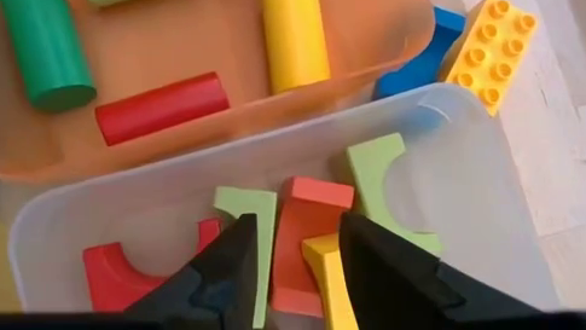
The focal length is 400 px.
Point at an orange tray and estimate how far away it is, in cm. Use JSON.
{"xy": [168, 36], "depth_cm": 21.6}
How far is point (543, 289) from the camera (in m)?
0.22
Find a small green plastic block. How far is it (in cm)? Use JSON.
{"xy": [238, 201], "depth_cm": 17.9}
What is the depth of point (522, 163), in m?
0.23
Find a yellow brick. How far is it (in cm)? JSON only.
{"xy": [485, 56], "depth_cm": 20.6}
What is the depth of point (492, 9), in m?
0.21
